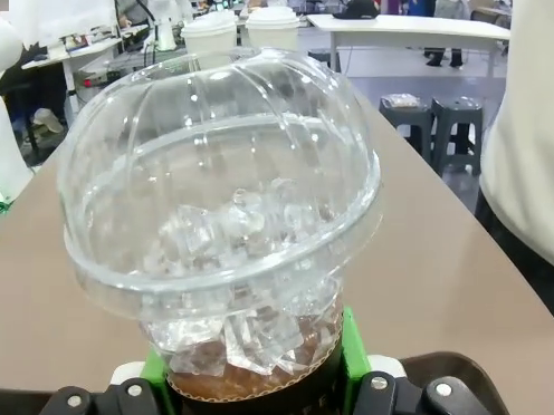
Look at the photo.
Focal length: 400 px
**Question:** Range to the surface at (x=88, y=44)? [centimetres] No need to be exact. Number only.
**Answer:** 216

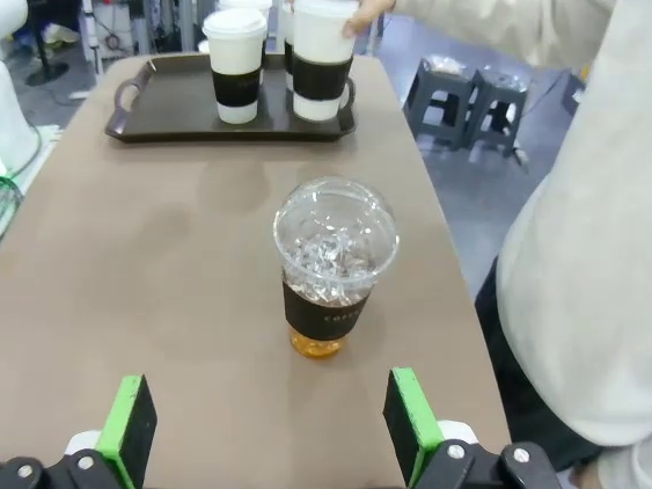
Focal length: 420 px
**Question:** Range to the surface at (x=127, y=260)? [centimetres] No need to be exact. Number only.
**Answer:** 45

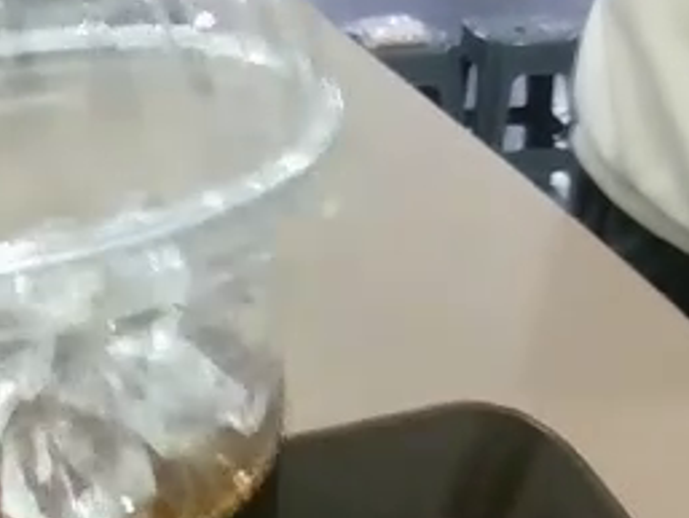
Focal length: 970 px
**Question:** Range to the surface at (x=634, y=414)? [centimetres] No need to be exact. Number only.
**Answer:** 31

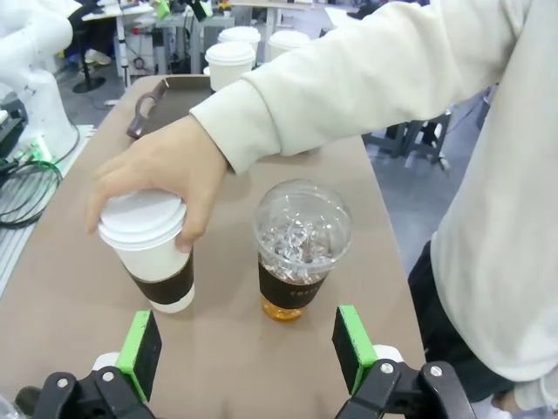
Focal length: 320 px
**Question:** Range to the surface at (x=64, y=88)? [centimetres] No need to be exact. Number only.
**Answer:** 263

